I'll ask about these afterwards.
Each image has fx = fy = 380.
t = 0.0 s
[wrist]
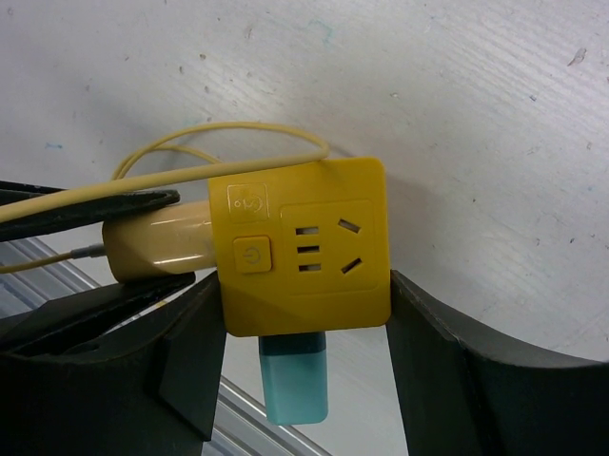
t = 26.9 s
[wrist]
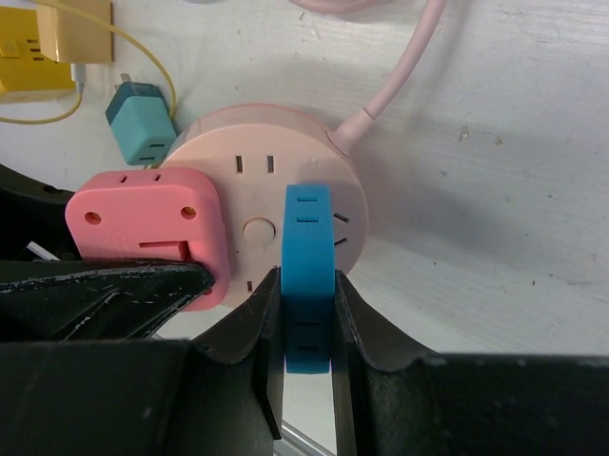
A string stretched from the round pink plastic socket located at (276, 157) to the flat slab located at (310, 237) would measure 4.6 centimetres.
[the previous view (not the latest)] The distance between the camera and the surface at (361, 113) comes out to 17.8 centimetres.
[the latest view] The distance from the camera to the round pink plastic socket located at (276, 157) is 15.2 centimetres.
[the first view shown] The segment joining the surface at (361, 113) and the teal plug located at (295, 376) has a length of 12.2 centimetres.
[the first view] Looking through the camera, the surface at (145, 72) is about 20.8 centimetres away.
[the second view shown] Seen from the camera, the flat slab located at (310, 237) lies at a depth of 12.2 centimetres.
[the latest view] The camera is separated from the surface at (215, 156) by 14.9 centimetres.
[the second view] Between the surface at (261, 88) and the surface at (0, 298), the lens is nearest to the surface at (0, 298).
